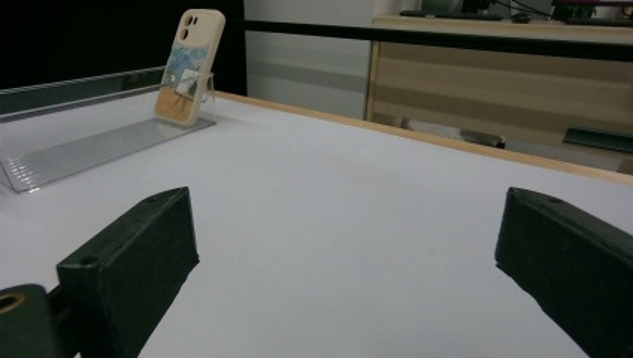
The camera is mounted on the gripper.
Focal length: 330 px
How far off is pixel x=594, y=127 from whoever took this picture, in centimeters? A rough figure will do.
118 centimeters
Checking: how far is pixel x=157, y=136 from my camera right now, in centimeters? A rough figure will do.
41 centimeters
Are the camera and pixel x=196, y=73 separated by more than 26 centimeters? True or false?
true
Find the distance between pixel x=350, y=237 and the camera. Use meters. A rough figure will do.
0.26 meters
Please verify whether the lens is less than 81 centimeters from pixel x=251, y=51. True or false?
false
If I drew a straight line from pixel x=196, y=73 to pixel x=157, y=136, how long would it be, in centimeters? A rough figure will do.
10 centimeters
